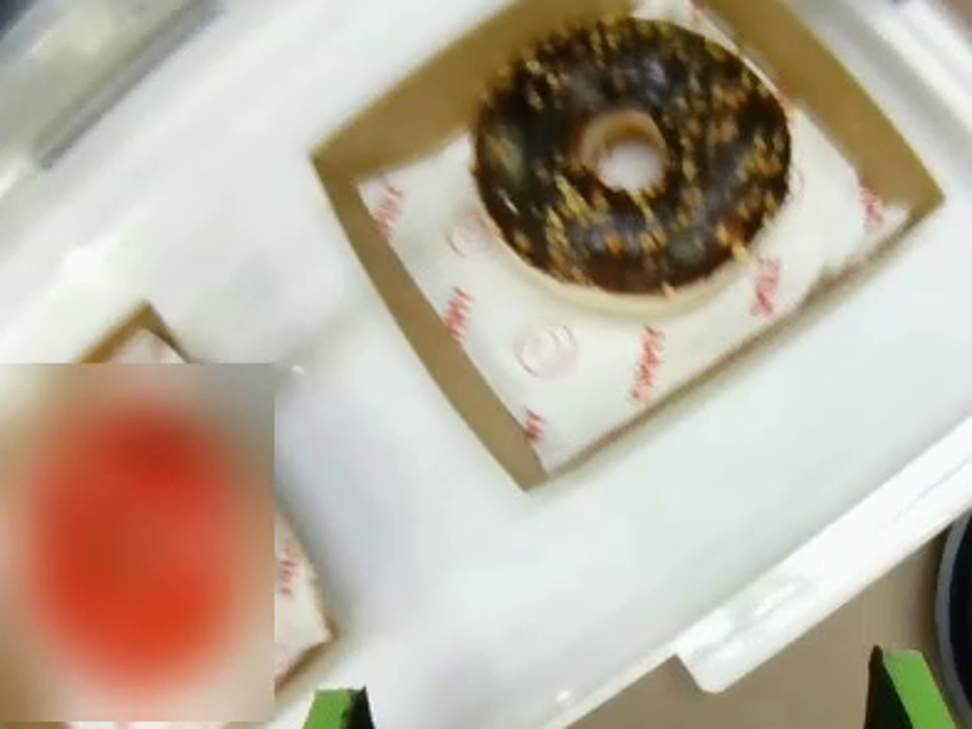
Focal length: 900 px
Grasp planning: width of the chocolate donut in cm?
approx. 9 centimetres
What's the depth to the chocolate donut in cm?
approx. 25 centimetres
